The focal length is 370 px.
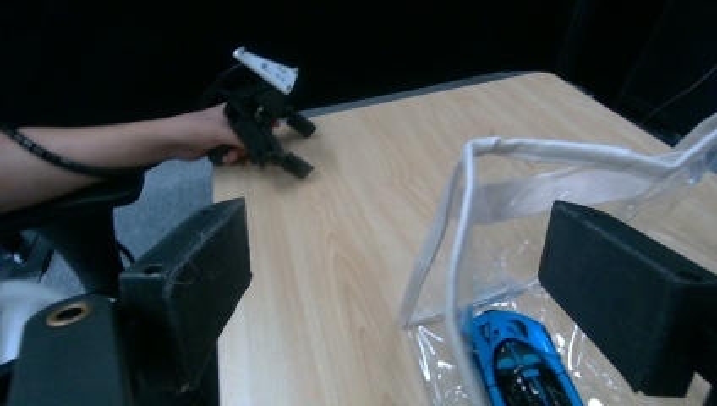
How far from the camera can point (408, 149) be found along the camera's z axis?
515 mm

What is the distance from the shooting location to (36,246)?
1.238 meters

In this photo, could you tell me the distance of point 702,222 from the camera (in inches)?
15.57

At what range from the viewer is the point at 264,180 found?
18.97 inches

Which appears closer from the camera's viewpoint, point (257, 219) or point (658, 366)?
point (658, 366)

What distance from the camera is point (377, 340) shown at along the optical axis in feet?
1.048

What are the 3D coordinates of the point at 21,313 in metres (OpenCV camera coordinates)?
(-0.304, 0.099, 0.330)

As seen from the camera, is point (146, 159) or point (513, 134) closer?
point (146, 159)

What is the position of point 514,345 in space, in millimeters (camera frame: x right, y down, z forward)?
(123, 111, 284)

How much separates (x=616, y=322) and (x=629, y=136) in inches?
22.14

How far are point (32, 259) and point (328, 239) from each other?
131.5 cm

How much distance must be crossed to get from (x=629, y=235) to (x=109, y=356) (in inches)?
3.79

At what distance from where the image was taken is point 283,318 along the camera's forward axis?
339 millimetres

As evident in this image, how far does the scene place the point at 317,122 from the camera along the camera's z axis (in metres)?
0.577

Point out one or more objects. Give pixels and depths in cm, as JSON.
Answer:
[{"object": "blue car", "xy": [519, 356], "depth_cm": 27.8}]

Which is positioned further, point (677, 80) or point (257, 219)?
point (677, 80)

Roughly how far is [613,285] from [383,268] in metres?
0.305

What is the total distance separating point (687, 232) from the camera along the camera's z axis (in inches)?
15.21
